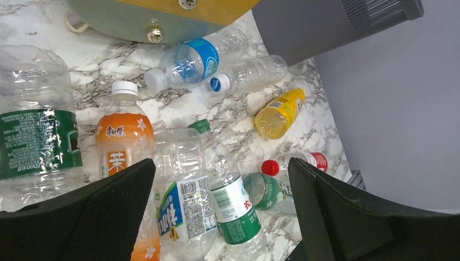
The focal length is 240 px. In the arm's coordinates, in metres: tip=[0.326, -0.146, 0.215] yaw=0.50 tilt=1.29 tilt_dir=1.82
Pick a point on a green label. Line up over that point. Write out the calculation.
Green label: at (39, 131)
Going straight down, the gripper lands at: (116, 187)
Offset right in the image: about -0.089 m
Offset up in the image: about 0.036 m
Image right, in the arm's axes = (cos(yaw), sin(yaw)) = (cos(0.50), sin(0.50)) = (0.878, 0.479)
Image up, in the arm's axes = (-sin(yaw), cos(yaw)) = (-0.479, 0.878)
Move = offset right * image right + offset up * image up = -0.089 * (0.878, 0.479) + 0.036 * (-0.479, 0.878) = (-0.095, -0.011) m
New position = tip + move = (0.326, -0.146) + (-0.095, -0.011) = (0.231, -0.157) m
Distance to move = sqrt((-0.095)^2 + (-0.011)^2) = 0.096 m
Lined up before the move (within 0.02 m)? 0.096 >= 0.02, so no
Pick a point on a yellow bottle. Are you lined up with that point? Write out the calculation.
Yellow bottle: at (275, 118)
Going straight down, the gripper lands at: (116, 187)
Offset right in the image: about 0.261 m
Offset up in the image: about 0.147 m
Image right, in the arm's axes = (cos(yaw), sin(yaw)) = (cos(0.50), sin(0.50)) = (0.878, 0.479)
Image up, in the arm's axes = (-sin(yaw), cos(yaw)) = (-0.479, 0.878)
Move = offset right * image right + offset up * image up = 0.261 * (0.878, 0.479) + 0.147 * (-0.479, 0.878) = (0.159, 0.254) m
New position = tip + move = (0.326, -0.146) + (0.159, 0.254) = (0.485, 0.108) m
Distance to move = sqrt(0.159^2 + 0.254^2) = 0.300 m
Lined up (within 0.02 m)? 0.300 >= 0.02, so no
